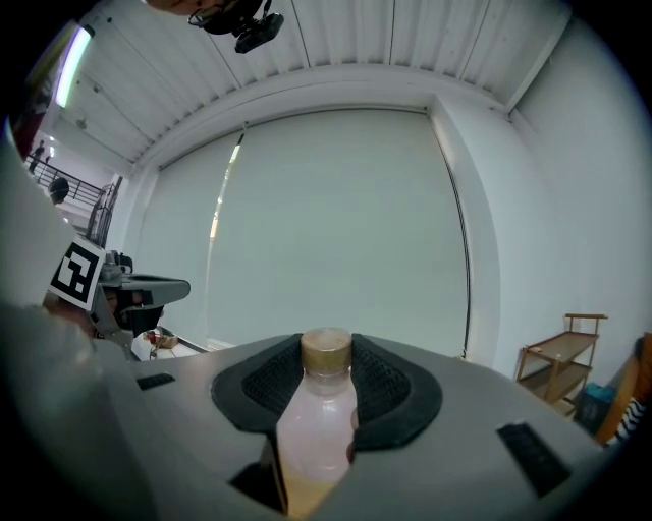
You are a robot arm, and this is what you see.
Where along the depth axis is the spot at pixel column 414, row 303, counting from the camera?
76.8 centimeters
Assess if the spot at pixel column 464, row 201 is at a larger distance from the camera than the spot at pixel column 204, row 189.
no
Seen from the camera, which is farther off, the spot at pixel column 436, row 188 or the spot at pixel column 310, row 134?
the spot at pixel column 310, row 134
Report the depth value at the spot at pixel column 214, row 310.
90.2 centimeters
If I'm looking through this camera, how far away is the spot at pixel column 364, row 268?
82.8 centimeters
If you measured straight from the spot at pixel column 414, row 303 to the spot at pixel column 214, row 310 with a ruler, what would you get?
128.6 centimeters
